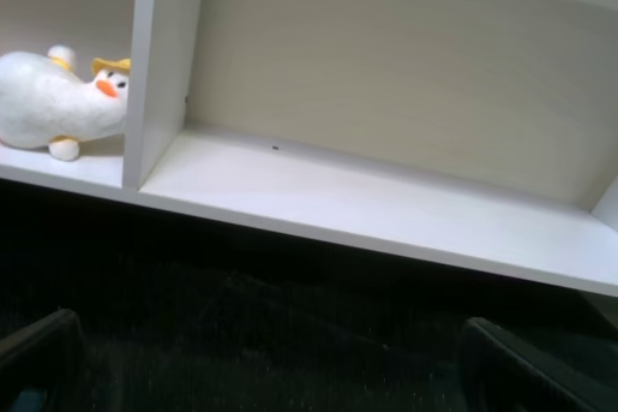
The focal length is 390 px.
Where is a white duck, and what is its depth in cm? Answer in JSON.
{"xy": [45, 109], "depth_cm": 28.7}
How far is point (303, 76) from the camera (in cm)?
45.5
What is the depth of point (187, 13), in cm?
36.5
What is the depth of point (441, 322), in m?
0.39
